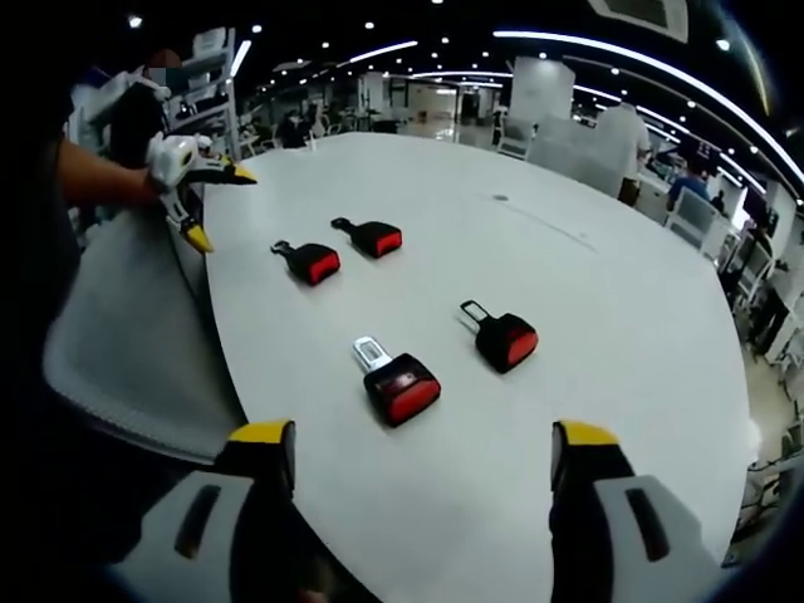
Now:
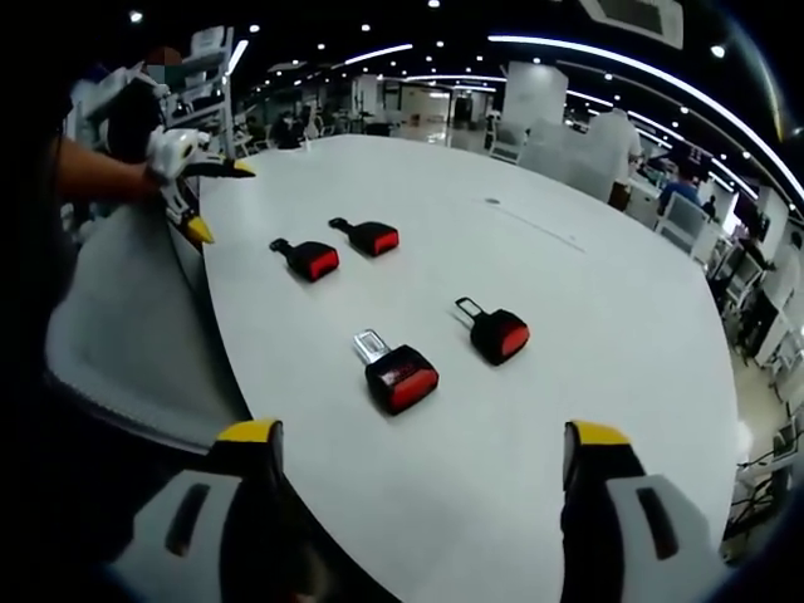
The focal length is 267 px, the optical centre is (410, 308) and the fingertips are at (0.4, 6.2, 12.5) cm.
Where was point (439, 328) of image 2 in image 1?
[443, 334]
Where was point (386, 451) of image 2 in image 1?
[385, 463]
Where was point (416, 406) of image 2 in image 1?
[417, 417]
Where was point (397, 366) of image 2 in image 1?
[397, 376]
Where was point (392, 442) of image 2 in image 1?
[392, 454]
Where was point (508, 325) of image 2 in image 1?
[515, 331]
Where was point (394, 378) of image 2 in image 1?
[394, 389]
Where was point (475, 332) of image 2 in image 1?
[480, 337]
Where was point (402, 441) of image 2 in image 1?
[403, 453]
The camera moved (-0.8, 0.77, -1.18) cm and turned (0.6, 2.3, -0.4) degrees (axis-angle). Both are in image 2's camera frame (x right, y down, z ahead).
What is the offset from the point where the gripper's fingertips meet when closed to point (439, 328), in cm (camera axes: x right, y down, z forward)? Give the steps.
Same point in image 1: (443, 334)
Lens distortion: small
Without the rotation = (443, 334) rotated by (-0.6, -2.3, 0.4) degrees = (432, 337)
Parallax in y = 337 - 328 = 9 px, too small to triangulate
Depth by eye ≈ 28.1 cm
Right of the camera = (x - centre x) · depth / focal length = (439 - 410) · 28.1 / 267 = 3.1 cm
Down from the camera = (y - centre y) · depth / focal length = (328 - 308) · 28.1 / 267 = 2.1 cm
Offset = (right, down, depth) - fingertips = (3.1, 2.1, 28.1) - (0.4, 6.2, 12.5) = (2.7, -4.1, 15.6) cm
Between the fingers? no
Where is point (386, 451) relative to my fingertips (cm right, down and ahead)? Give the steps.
Same point in image 1: (385, 463)
Lens distortion: too large to triangulate
Depth by eye ≈ 18.4 cm
Right of the camera ≈ -1.9 cm
Down from the camera ≈ 11.1 cm
Offset = (right, down, depth) - fingertips = (-1.9, 11.1, 18.4) - (0.4, 6.2, 12.5) = (-2.3, 4.9, 5.9) cm
Between the fingers? no
